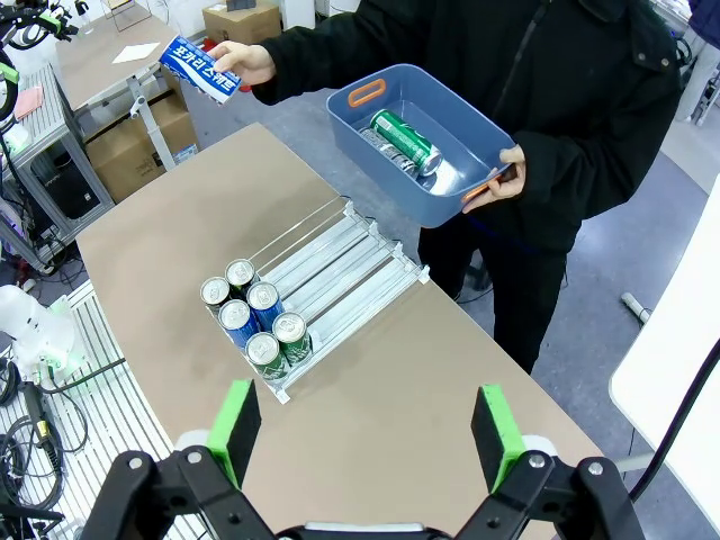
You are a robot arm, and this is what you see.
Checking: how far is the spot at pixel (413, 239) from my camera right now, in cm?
~195.7 cm
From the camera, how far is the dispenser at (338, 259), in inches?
~32.9 in
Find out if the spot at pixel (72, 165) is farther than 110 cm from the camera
yes
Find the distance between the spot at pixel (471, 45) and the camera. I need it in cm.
~62.6 cm
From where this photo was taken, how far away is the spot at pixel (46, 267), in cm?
~174.1 cm
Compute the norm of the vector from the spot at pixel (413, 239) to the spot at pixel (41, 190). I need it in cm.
~184.0 cm
